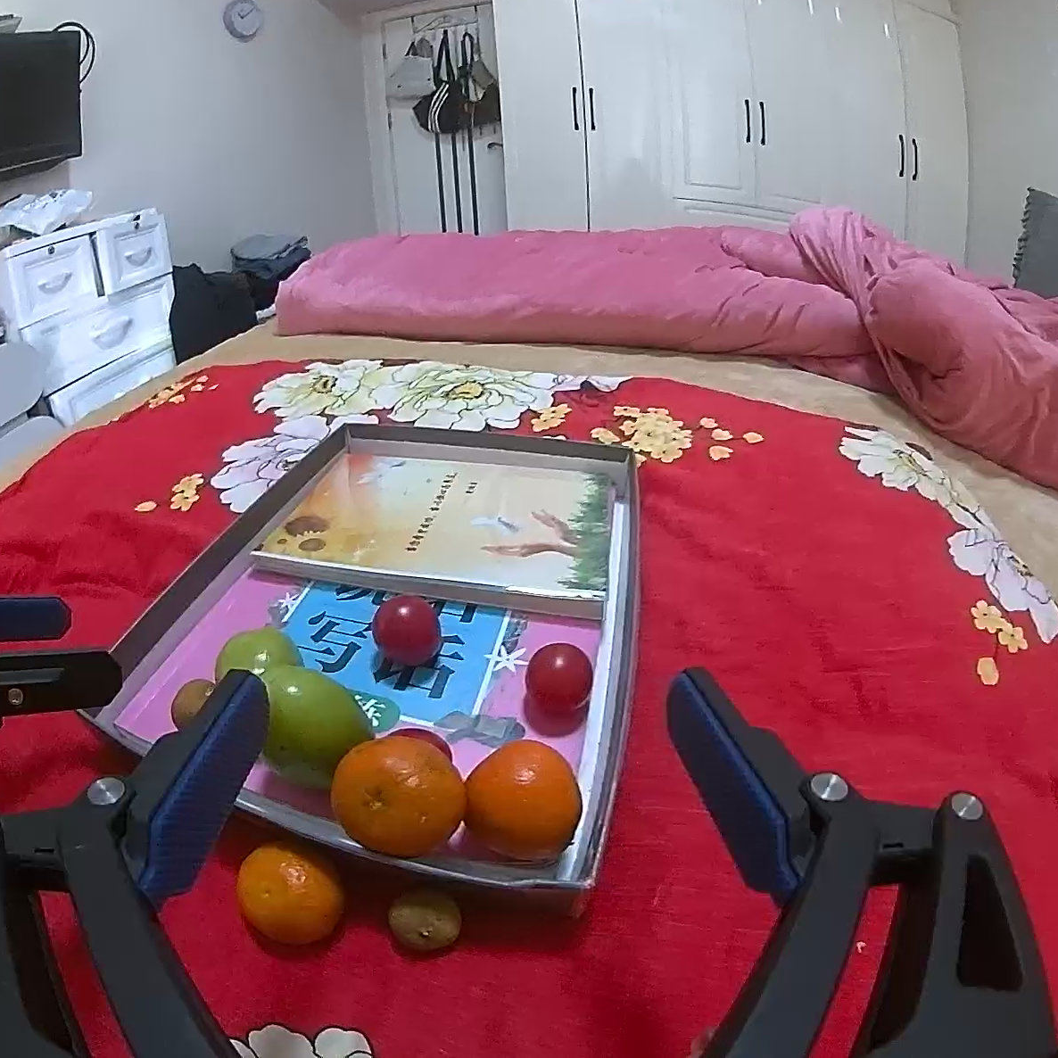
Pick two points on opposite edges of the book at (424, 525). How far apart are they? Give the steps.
True size ≈ 20.3 cm
Edges: (292, 511), (611, 545)
Size in pixels = √((611 - 292)² + (545 - 511)²) = 321 px
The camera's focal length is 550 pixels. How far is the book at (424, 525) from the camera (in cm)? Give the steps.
Distance from the camera = focal length · true size / size in pixels = 550 · 20.3 / 321 = 34.8 cm
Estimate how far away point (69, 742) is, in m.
0.198
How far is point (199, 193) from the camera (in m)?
1.748
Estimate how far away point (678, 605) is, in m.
0.270
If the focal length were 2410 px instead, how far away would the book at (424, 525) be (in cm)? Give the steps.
Distance from the camera = focal length · true size / size in pixels = 2410 · 20.3 / 321 = 152.4 cm
